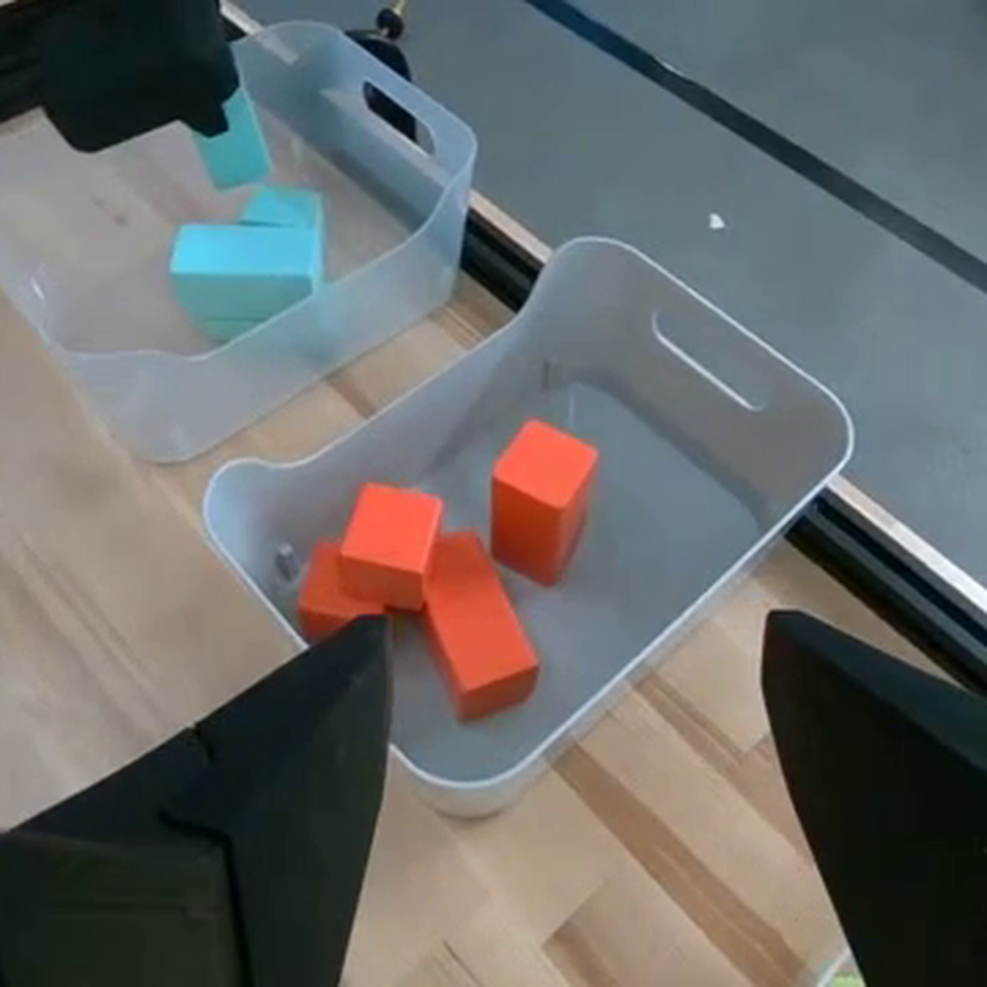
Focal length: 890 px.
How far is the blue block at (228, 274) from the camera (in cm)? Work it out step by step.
Real span ≈ 6.4 cm
Endpoints: (171, 274), (319, 274)
Span in the image = 319 − 171 = 148 px
Distance from the camera = focal length × real span / span in the image = 890 × 6.4 / 148 = 38.5 cm
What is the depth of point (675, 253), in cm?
176.5
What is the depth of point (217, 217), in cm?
48.2
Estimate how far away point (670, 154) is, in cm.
194.0
